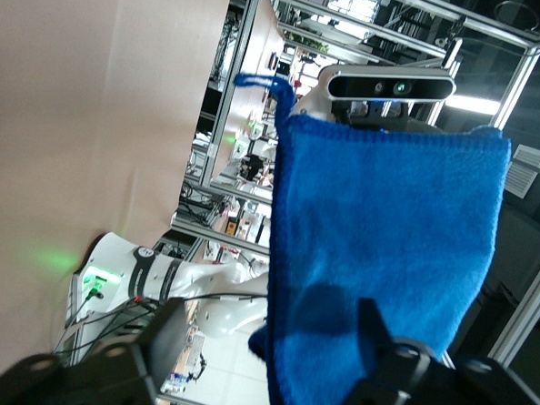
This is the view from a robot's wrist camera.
### how far is the cloth at (385, 217) off the gripper centerline, left or right?
Right: 4.9 centimeters

### How far from the camera would you say the cloth at (385, 217) is?
15.0 centimeters

